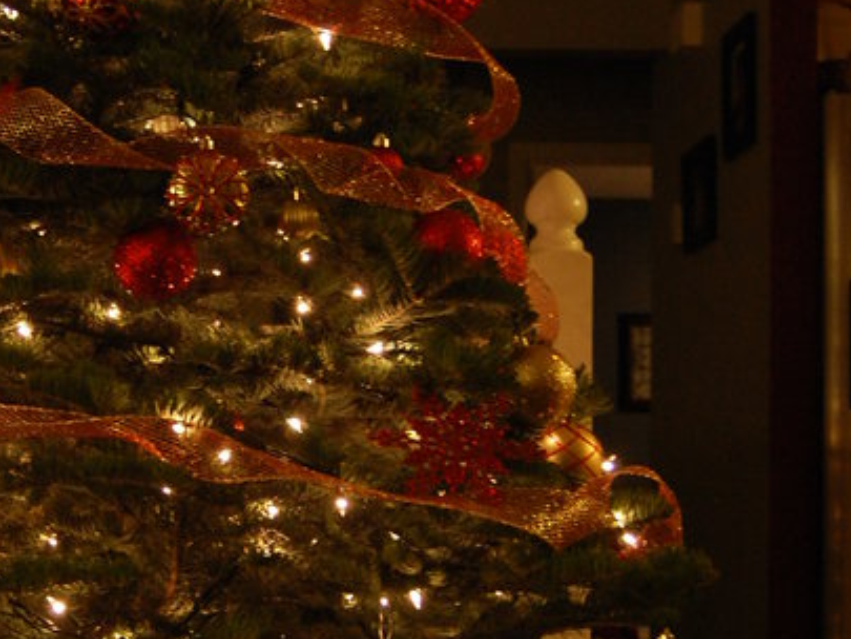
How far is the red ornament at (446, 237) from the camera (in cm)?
210.0
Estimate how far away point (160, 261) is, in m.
1.944
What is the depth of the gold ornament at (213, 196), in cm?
209.0
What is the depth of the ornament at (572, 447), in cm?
236.0
